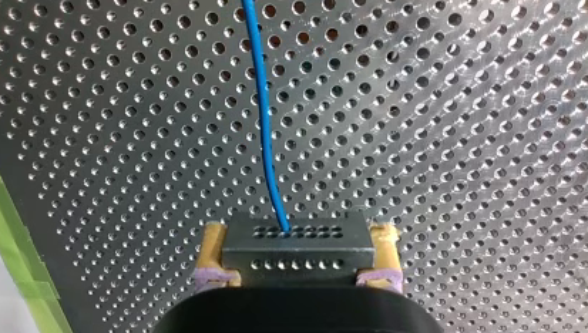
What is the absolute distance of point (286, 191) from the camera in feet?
1.184

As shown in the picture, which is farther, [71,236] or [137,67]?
[71,236]

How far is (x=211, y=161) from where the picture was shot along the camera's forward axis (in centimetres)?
35.6

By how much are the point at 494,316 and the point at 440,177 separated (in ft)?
0.562

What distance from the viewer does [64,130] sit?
1.145 feet

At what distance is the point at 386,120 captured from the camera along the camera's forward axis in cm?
32.2

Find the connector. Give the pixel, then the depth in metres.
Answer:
[325,251], 0.111 metres

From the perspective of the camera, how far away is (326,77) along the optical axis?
1.019ft

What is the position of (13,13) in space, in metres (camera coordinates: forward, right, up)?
(0.306, -0.199, 0.108)

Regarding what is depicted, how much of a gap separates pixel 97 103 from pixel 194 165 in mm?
87

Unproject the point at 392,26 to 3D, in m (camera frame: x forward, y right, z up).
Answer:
(0.292, 0.066, 0.094)

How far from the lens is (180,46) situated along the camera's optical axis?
30.7 centimetres

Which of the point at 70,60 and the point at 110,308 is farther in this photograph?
the point at 110,308

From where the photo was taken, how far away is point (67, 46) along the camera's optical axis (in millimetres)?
315

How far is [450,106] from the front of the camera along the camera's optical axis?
31.7 cm

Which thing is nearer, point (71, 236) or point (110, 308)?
point (71, 236)

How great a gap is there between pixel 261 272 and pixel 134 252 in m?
0.332

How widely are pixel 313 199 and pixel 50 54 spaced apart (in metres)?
0.230
